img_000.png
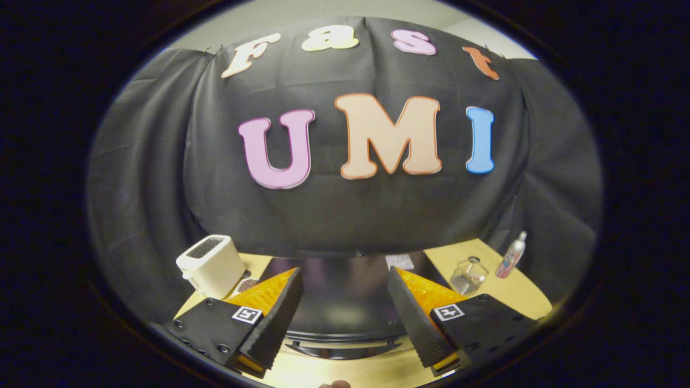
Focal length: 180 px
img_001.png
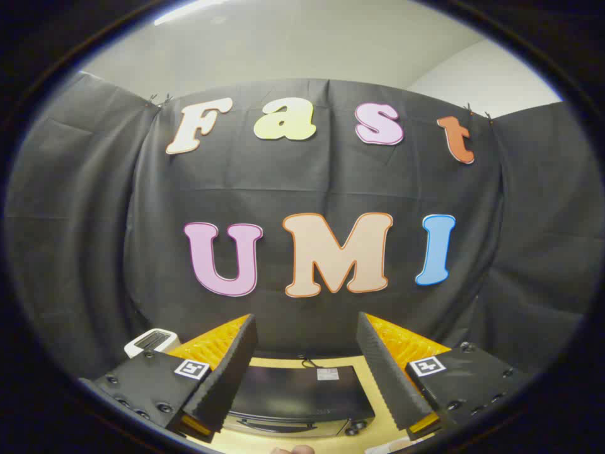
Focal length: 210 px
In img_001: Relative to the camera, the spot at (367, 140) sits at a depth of 68.2 cm.
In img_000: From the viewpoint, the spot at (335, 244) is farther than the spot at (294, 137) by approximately 13.2 cm.
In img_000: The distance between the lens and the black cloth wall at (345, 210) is 60.9 cm.
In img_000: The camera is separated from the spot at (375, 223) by 62.4 cm.
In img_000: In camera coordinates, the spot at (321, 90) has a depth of 47.5 cm.
